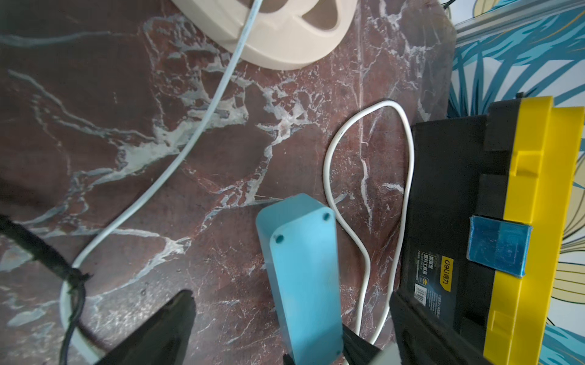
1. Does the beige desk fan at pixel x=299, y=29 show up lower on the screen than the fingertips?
no
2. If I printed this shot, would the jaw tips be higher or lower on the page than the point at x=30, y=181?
lower
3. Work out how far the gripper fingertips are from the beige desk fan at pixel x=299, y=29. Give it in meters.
0.188
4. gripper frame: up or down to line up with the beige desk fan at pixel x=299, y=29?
up
